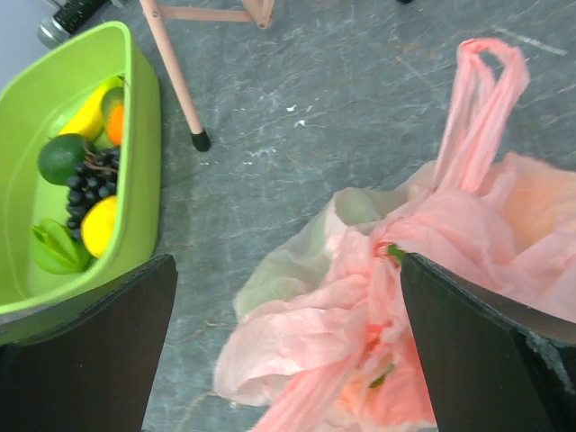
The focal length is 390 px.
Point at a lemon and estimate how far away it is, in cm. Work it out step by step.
Pixel: (98, 222)
Edges: (90, 253), (104, 199)
Size in pixels = sqrt((104 - 90)**2 + (253 - 199)**2) = 56 px
True size ~ 5.9 cm
Depth = focal length * true size / size in pixels = 390 * 5.9 / 56 = 41.1 cm
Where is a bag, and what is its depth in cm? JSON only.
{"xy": [305, 344], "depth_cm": 20.7}
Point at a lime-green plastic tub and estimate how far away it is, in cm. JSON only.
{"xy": [3, 283], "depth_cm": 49.9}
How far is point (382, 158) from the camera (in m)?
0.366
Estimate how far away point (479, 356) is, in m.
0.088
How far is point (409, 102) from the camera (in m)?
0.372
